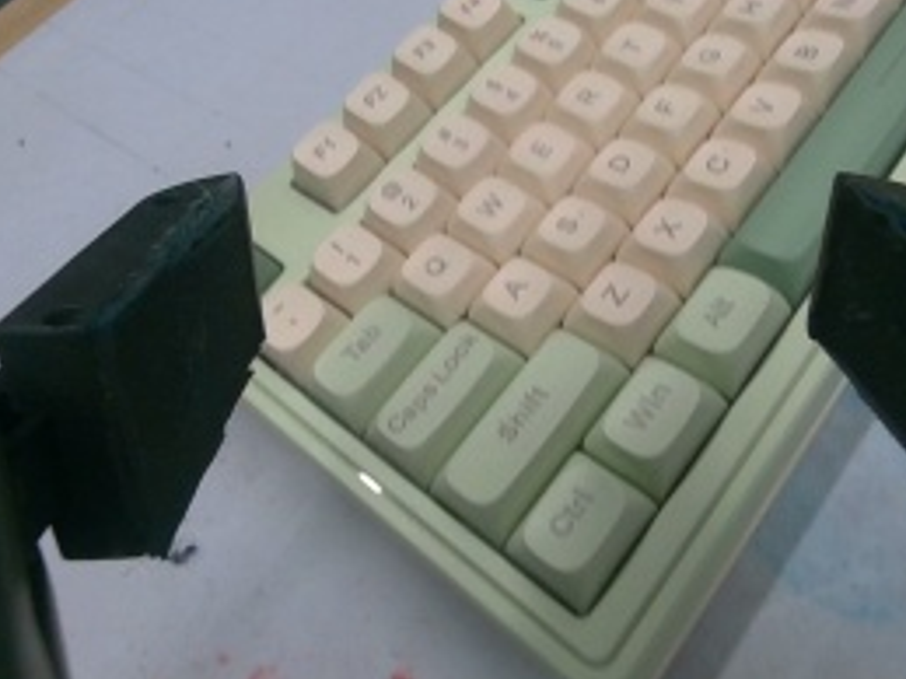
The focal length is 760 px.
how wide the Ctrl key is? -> ~1.7 centimeters
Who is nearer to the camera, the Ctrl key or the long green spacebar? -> the Ctrl key
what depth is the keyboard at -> ~18.2 centimeters
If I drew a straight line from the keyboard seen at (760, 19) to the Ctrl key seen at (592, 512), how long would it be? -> ~12.4 centimeters
